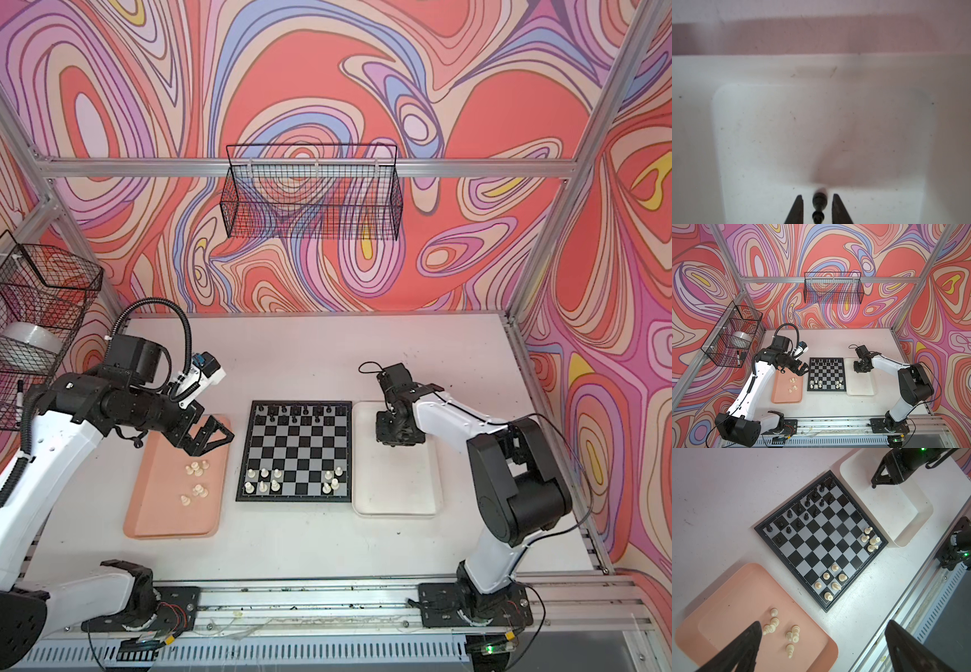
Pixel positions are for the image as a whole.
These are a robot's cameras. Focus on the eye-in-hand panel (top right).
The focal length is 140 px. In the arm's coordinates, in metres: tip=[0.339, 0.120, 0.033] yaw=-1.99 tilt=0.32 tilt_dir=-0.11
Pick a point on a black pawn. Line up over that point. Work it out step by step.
Black pawn: at (818, 206)
Where the gripper would land: (816, 185)
Gap right in the picture ≈ 0.003 m
Gap up in the picture ≈ -0.009 m
Picture right, in the arm's axes = (cos(yaw), sin(yaw)) = (cos(-1.99), sin(-1.99)) = (-0.407, -0.913)
Picture up, in the arm's axes = (-sin(yaw), cos(yaw)) = (0.913, -0.407)
Move = gap right × picture right + gap up × picture up = 0.003 × (-0.407, -0.913) + (-0.009) × (0.913, -0.407) = (-0.009, 0.001) m
New position = tip + move = (0.339, 0.120) + (-0.009, 0.001) = (0.330, 0.121) m
Distance to move = √((-0.009)² + 0.001²) = 0.009 m
Lined up already (within 0.02 m)? 0.009 < 0.02, so yes
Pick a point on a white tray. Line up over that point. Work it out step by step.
White tray: at (679, 128)
Where the gripper would land: (816, 185)
Gap right in the picture ≈ -0.087 m
Gap up in the picture ≈ 0.047 m
Picture right, in the arm's axes = (cos(yaw), sin(yaw)) = (cos(-1.99), sin(-1.99)) = (-0.407, -0.913)
Picture up, in the arm's axes = (-sin(yaw), cos(yaw)) = (0.913, -0.407)
Move = gap right × picture right + gap up × picture up = -0.087 × (-0.407, -0.913) + 0.047 × (0.913, -0.407) = (0.078, 0.060) m
New position = tip + move = (0.339, 0.120) + (0.078, 0.060) = (0.417, 0.180) m
Distance to move = √(0.078² + 0.060²) = 0.098 m
Lined up already (within 0.02 m)? 0.098 ≥ 0.02, so no
